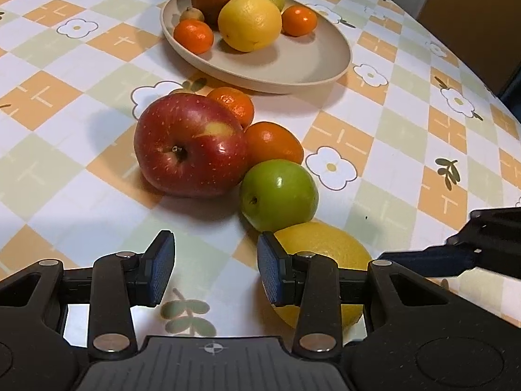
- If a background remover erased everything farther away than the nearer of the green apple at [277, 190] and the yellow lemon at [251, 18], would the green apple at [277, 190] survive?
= yes
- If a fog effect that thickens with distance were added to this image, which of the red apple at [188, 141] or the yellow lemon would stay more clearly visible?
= the red apple
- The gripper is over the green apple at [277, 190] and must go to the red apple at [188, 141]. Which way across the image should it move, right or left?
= left
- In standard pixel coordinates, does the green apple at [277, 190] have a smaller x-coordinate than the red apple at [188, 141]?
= no
